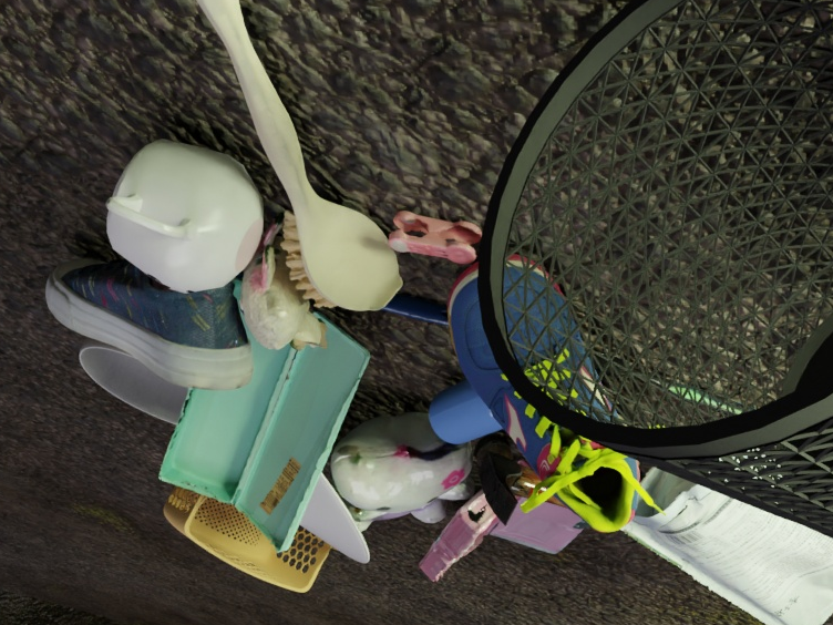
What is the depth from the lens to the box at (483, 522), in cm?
105.2
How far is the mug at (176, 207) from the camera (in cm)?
61.6
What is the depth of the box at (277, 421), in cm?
79.6
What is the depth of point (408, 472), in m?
0.916
